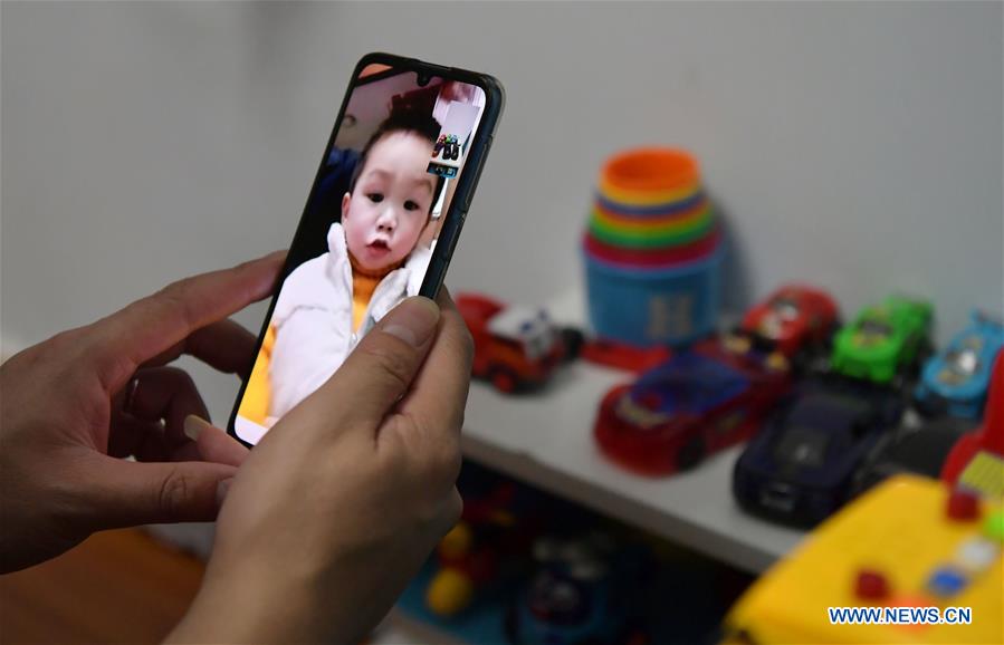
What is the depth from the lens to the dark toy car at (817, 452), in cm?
61.2
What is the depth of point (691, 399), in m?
0.680
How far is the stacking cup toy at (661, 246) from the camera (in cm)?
73.8
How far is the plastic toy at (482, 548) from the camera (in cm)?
78.0
